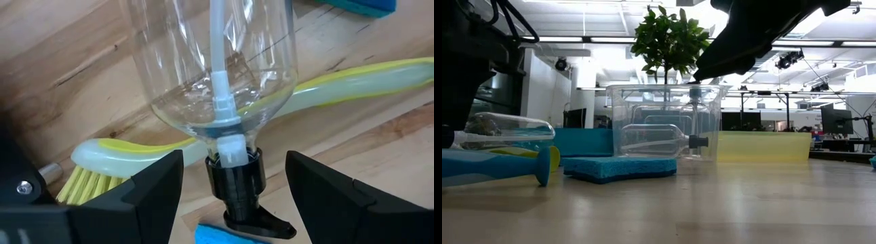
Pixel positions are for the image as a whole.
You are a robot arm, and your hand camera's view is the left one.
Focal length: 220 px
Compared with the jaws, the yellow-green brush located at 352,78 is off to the right.
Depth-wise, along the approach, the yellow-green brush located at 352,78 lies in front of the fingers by 0.4 inches.
